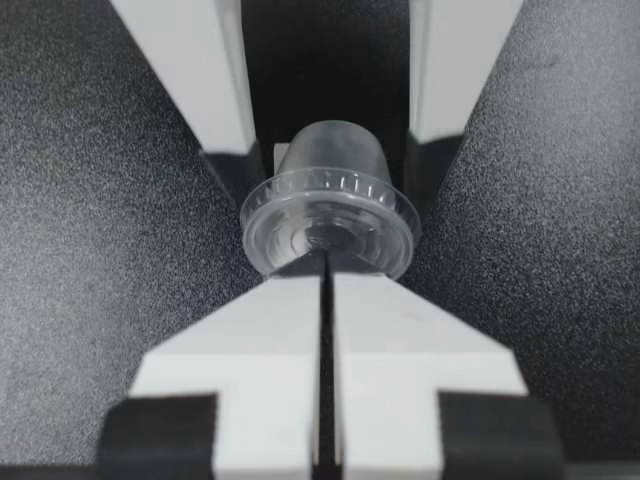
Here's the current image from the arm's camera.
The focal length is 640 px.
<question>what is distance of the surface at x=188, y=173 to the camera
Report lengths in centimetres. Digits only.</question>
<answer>19.1</answer>
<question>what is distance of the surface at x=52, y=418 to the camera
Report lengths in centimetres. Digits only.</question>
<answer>17.3</answer>
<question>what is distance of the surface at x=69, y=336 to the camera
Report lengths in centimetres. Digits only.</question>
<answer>17.9</answer>
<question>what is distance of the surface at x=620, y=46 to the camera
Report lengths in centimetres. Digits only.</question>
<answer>19.8</answer>
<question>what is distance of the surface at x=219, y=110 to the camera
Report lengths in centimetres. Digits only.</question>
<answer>12.6</answer>
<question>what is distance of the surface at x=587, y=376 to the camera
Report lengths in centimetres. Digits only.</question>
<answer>17.3</answer>
